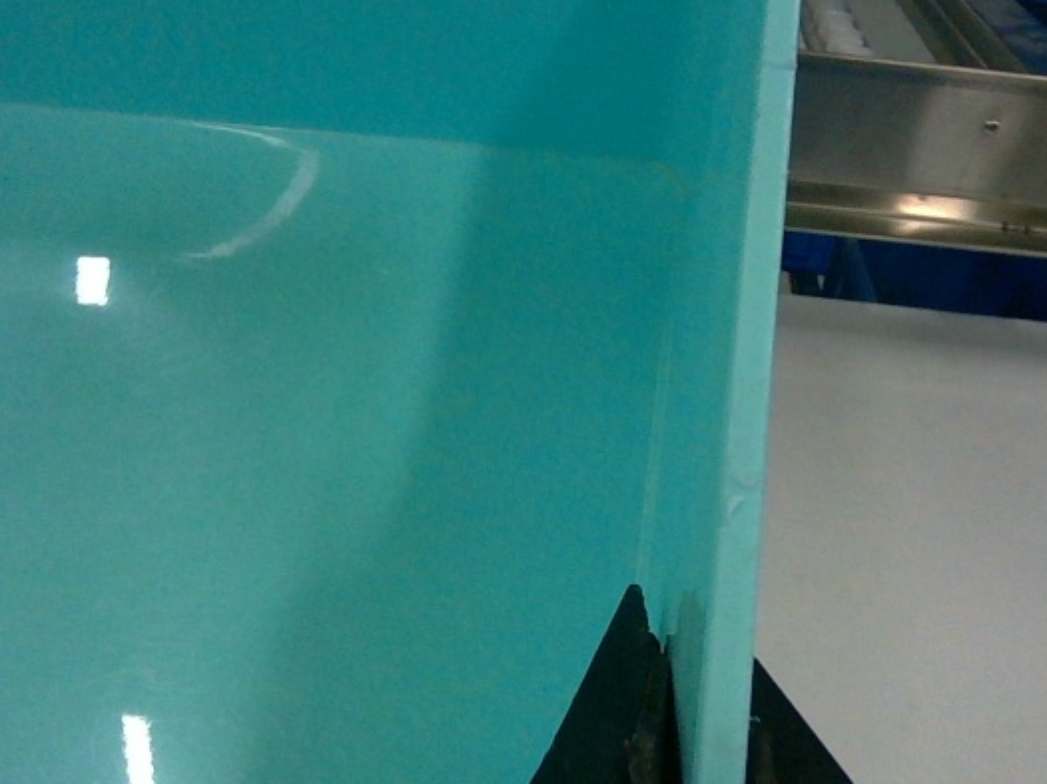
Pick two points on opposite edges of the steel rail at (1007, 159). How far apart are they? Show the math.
Physical size ≈ 10.5 cm
Edge pixels: (998, 251), (1017, 74)
Size in the image = √((1017 − 998)² + (251 − 74)²) = 178 px
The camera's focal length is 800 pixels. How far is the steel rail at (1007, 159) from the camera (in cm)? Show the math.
Distance = focal length × physical size ÷ size in the image = 800 × 10.5 ÷ 178 = 47.2 cm
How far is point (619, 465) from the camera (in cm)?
17.8
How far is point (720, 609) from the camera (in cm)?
7.2
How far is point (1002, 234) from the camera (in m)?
0.495
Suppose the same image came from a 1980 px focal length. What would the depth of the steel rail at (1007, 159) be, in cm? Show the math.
Distance = focal length × physical size ÷ size in the image = 1980 × 10.5 ÷ 178 = 116.8 cm
